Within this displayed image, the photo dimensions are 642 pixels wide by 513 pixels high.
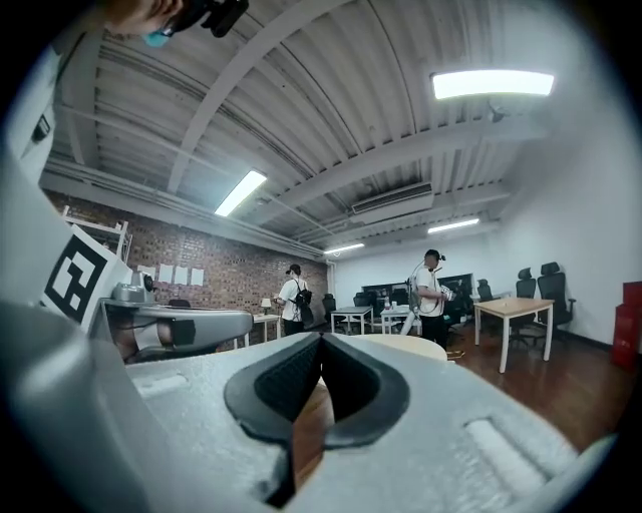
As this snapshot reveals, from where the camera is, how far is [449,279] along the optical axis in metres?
3.724

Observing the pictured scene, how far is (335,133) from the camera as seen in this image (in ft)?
5.030

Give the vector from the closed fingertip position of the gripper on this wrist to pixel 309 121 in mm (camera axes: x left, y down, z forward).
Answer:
(143, -1579, 1252)

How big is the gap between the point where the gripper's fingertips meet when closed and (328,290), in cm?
590.2

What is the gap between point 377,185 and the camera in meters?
2.505

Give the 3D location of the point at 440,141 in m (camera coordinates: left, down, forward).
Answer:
(-1.377, -1.358, 1.240)

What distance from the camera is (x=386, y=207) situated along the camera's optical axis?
2.597m

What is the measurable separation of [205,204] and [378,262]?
5.090 metres

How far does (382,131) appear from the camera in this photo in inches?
57.25

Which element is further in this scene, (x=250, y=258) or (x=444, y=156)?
(x=250, y=258)

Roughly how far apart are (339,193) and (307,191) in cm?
73.5

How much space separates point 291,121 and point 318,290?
15.927 ft

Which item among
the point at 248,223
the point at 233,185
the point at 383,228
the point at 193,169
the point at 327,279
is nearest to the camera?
the point at 193,169

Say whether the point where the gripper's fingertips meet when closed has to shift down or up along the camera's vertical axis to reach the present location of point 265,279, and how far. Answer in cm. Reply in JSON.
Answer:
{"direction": "down", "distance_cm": 47.1}

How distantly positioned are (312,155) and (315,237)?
2422 mm

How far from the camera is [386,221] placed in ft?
10.440

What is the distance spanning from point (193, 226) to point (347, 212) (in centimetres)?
308.8

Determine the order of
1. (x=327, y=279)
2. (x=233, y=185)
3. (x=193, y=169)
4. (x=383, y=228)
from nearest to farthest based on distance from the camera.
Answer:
(x=193, y=169)
(x=233, y=185)
(x=383, y=228)
(x=327, y=279)

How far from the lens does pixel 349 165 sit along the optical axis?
74.94 inches

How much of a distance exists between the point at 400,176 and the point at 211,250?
12.269 feet

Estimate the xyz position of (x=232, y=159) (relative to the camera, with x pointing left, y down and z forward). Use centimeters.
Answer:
(126.6, -137.2, 171.7)

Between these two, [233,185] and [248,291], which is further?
[248,291]

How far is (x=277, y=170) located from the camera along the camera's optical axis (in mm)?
2066

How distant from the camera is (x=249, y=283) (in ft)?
10.468

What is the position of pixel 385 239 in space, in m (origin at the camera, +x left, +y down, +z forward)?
(-1.990, -0.567, 4.589)

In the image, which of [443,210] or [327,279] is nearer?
[443,210]

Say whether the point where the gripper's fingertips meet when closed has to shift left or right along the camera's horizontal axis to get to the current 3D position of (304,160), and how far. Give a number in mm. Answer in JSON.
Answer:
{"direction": "left", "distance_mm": 256}
